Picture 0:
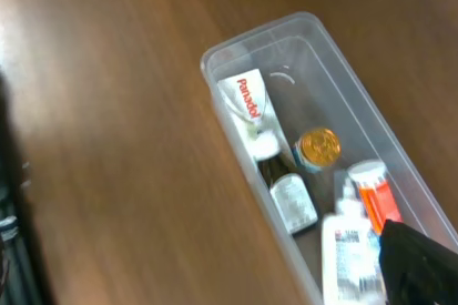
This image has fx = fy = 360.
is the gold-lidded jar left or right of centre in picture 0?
Right
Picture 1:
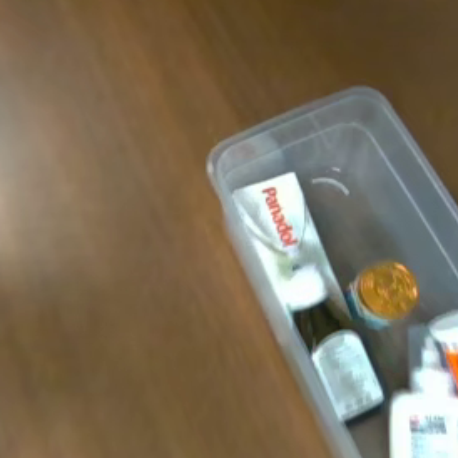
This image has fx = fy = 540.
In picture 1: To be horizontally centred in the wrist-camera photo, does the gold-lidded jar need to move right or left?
Left
